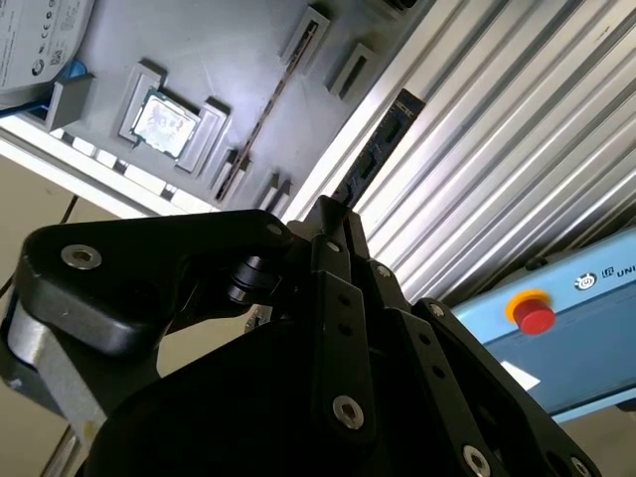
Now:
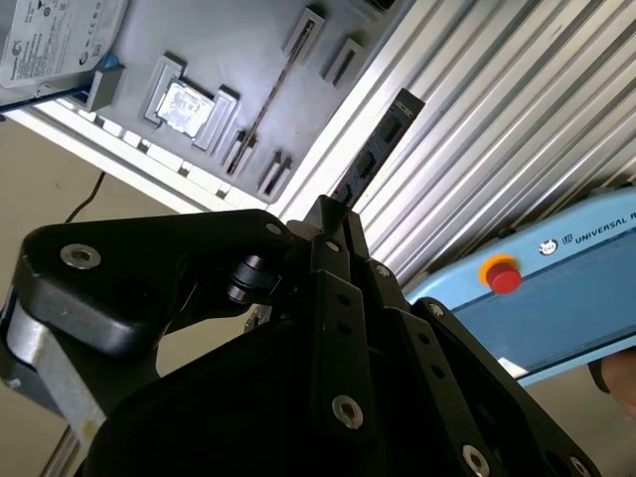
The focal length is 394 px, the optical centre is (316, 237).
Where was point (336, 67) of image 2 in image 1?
[343, 76]
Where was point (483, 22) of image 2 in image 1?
[517, 23]
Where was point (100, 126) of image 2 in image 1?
[70, 144]
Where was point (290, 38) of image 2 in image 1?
[289, 42]
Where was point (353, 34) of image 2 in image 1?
[364, 38]
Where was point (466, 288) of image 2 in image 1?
[491, 325]
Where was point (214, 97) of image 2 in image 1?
[199, 112]
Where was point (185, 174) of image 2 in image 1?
[168, 198]
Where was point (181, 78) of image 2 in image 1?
[160, 89]
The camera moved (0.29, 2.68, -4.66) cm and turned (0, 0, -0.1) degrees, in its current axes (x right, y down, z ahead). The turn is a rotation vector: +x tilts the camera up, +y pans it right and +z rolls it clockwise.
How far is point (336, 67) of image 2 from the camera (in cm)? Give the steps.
Same point in image 1: (343, 76)
Lens distortion: small
Corrected for the turn = (343, 76) rotated by (0, 0, 0.1) degrees = (343, 76)
Shift in y = 76 - 67 = 9 px, too small to triangulate
Depth ≈ 30.5 cm
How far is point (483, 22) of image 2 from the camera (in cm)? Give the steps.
Same point in image 1: (517, 23)
Lens distortion: small
Corrected for the turn = (517, 23) rotated by (0, 0, 0.1) degrees = (517, 23)
Shift in x = 517 - 483 = 34 px
Pixels from centre = 517 - 316 = 201 px
Depth = (focal length · move right - pixels from centre · move ahead) / shift = (394 · 0.29 - 201 · (-4.66)) / 34 = (114.26 - (-936.66)) / 34 = 1050.92 / 34 = 30.9 cm
